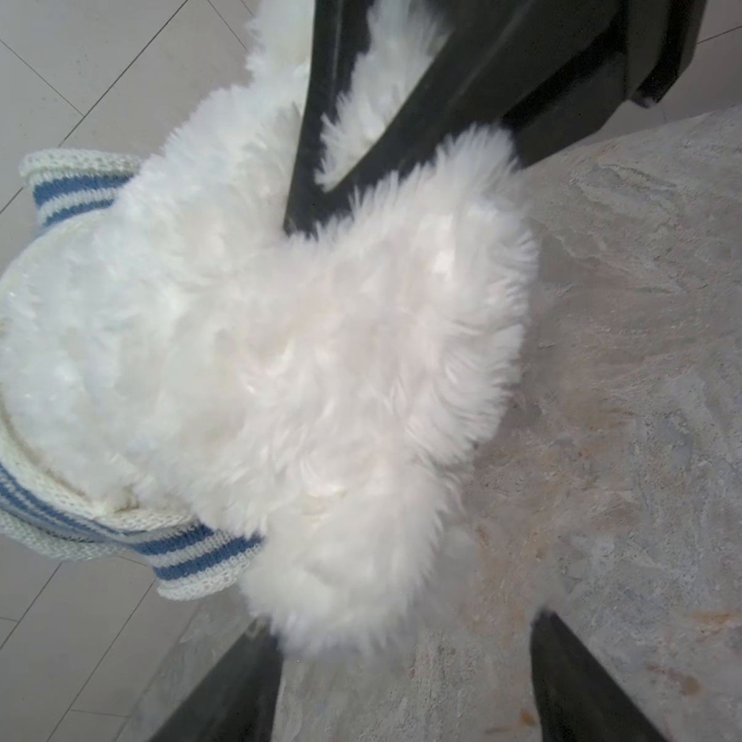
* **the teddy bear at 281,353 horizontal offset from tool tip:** 26 mm left
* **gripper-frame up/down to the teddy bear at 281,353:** 55 mm up
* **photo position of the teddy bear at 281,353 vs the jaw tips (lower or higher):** higher
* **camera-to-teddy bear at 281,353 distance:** 90 mm
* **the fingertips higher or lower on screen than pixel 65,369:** lower
